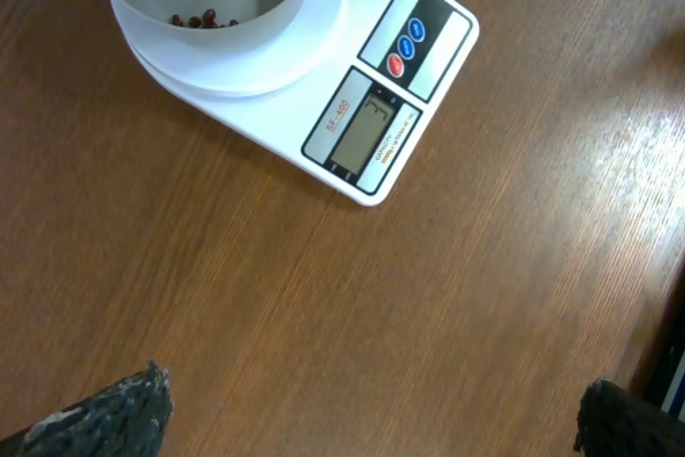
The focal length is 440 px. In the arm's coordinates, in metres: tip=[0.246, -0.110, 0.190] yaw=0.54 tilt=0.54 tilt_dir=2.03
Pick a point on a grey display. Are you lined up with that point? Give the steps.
Grey display: at (373, 117)
Going straight down, the gripper lands at: (364, 320)
Gap right in the picture ~ 0.003 m
Gap up in the picture ~ 0.133 m
Picture right, in the arm's axes = (cos(yaw), sin(yaw)) = (cos(0.54), sin(0.54)) = (0.858, 0.514)
Picture up, in the arm's axes = (-sin(yaw), cos(yaw)) = (-0.514, 0.858)
Move = gap right * picture right + gap up * picture up = 0.003 * (0.858, 0.514) + 0.133 * (-0.514, 0.858) = (-0.066, 0.116) m
New position = tip + move = (0.246, -0.110) + (-0.066, 0.116) = (0.180, 0.006) m
Length of the move = sqrt((-0.066)**2 + 0.116**2) = 0.133 m
Lined up (within 0.02 m)? 0.133 >= 0.02, so no
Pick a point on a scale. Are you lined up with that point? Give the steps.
Scale: at (328, 80)
Going straight down, the gripper lands at: (364, 320)
Gap right in the picture ~ -0.027 m
Gap up in the picture ~ 0.154 m
Picture right, in the arm's axes = (cos(yaw), sin(yaw)) = (cos(0.54), sin(0.54)) = (0.858, 0.514)
Picture up, in the arm's axes = (-sin(yaw), cos(yaw)) = (-0.514, 0.858)
Move = gap right * picture right + gap up * picture up = -0.027 * (0.858, 0.514) + 0.154 * (-0.514, 0.858) = (-0.102, 0.118) m
New position = tip + move = (0.246, -0.110) + (-0.102, 0.118) = (0.144, 0.008) m
Length of the move = sqrt((-0.102)**2 + 0.118**2) = 0.156 m
Lined up (within 0.02 m)? 0.156 >= 0.02, so no
